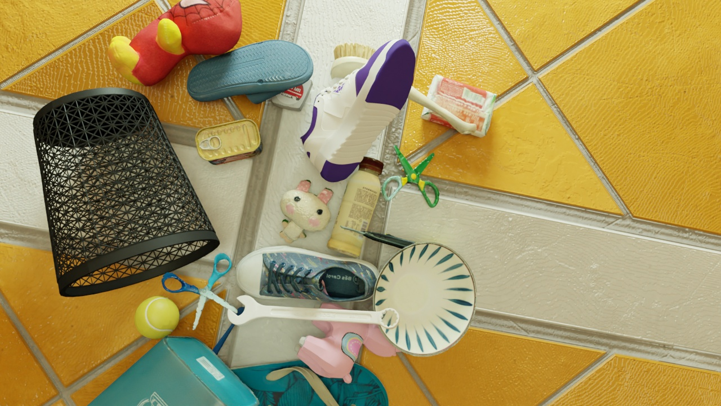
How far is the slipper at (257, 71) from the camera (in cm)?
84.5
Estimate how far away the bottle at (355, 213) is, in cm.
84.8
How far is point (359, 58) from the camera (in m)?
0.818
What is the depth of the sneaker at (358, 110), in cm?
81.9
